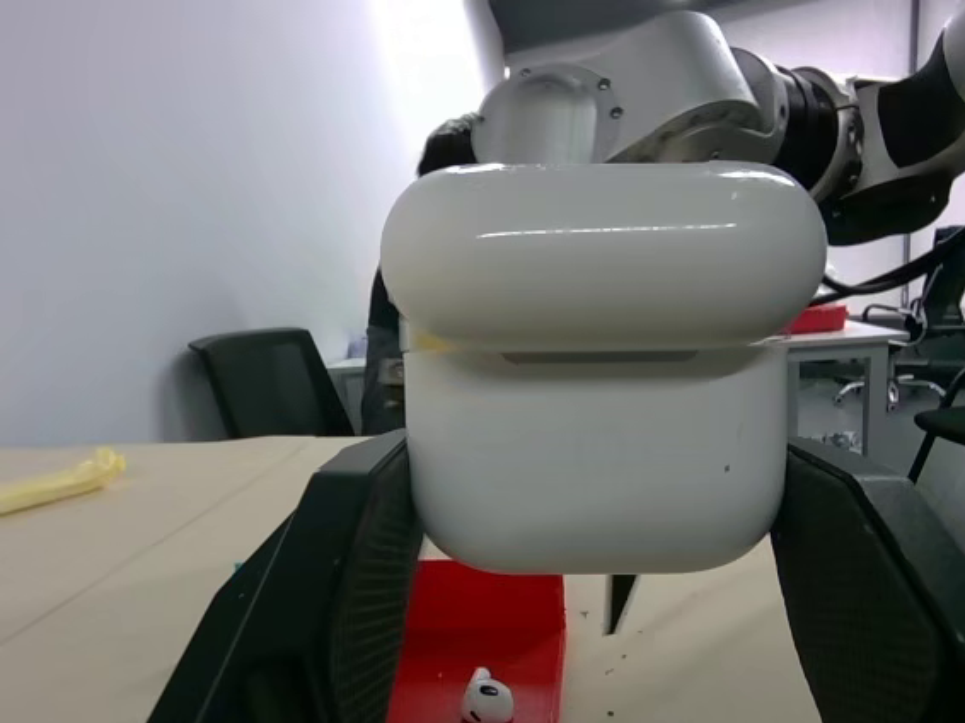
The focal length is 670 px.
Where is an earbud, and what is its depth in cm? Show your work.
Pixel: (486, 703)
Endpoints: (464, 697), (512, 697)
Size in pixels = 512 - 464 = 48 px
Actual size ≈ 1.7 cm
Distance = focal length × actual size / size in pixels = 670 × 1.7 / 48 = 23.7 cm
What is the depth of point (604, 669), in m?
0.27
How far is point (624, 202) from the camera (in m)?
0.07
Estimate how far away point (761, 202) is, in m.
0.07
